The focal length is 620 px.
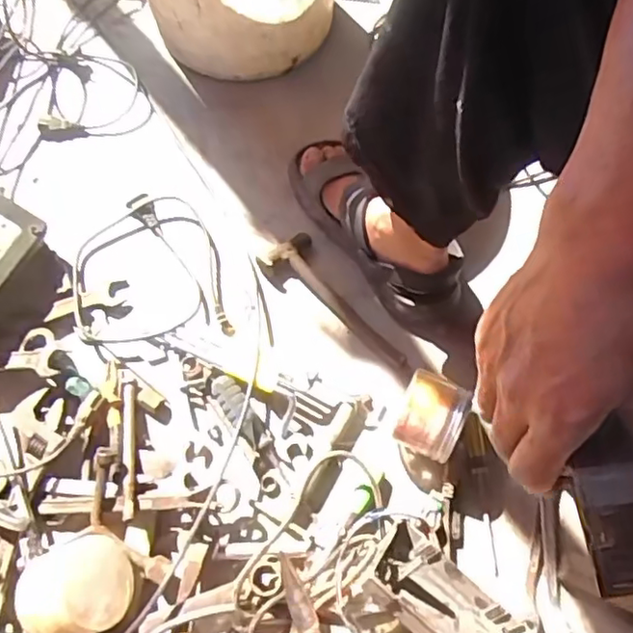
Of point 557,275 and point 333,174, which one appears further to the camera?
point 333,174

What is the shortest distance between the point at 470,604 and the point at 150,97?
0.76 meters

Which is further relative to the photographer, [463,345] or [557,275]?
[463,345]

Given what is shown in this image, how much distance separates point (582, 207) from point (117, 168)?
0.70 metres

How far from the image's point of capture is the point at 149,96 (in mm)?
887

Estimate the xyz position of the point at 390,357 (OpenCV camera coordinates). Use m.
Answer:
(0.086, 0.048, 0.726)

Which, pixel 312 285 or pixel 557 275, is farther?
pixel 312 285

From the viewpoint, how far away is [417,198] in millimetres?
618

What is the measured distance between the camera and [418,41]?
0.49 meters

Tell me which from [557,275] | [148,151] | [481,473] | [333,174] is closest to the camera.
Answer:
[557,275]

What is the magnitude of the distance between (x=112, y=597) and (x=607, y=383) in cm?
50.7

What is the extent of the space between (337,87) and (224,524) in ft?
2.08

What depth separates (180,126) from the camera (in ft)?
2.87

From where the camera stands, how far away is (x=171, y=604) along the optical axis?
2.076ft

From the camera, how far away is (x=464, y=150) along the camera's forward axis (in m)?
0.49

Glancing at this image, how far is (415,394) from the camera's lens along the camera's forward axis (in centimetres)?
65.0

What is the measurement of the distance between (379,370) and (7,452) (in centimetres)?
41.6

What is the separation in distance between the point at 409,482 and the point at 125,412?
32.1 centimetres

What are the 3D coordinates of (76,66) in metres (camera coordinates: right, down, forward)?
(-0.346, -0.360, 0.897)

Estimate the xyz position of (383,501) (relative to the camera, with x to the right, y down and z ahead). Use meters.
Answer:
(0.074, 0.201, 0.686)

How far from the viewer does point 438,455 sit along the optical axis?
0.65 meters

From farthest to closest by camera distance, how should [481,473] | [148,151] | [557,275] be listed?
1. [148,151]
2. [481,473]
3. [557,275]

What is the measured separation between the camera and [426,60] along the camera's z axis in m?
0.50
